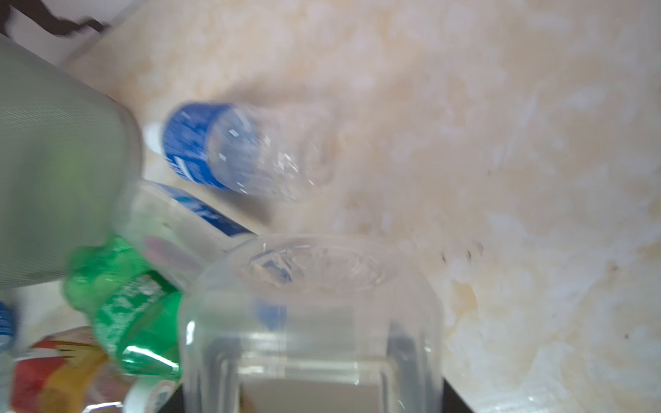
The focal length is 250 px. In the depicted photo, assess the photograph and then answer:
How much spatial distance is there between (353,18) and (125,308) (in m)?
0.284

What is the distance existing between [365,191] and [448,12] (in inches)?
5.82

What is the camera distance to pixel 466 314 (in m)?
0.170

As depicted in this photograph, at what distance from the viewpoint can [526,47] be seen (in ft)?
0.599

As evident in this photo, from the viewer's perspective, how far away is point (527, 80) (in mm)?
180

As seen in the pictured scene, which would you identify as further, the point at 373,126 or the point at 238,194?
the point at 238,194

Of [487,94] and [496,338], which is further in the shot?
[487,94]

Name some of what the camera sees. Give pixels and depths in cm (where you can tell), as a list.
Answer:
- clear bottle (313, 313)
- bin (40, 177): 18.5 cm

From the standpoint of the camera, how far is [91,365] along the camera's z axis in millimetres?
184

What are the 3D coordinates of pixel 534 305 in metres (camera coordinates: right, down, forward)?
(0.120, 0.055, 0.162)

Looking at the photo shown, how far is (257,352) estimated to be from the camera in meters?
0.070

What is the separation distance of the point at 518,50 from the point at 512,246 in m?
0.128

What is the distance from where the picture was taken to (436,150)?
0.188m

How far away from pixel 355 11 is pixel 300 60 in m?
0.062

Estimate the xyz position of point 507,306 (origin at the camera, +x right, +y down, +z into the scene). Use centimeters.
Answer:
(10.7, 5.7, 16.5)

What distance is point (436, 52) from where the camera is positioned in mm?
198

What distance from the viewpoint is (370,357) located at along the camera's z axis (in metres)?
0.070
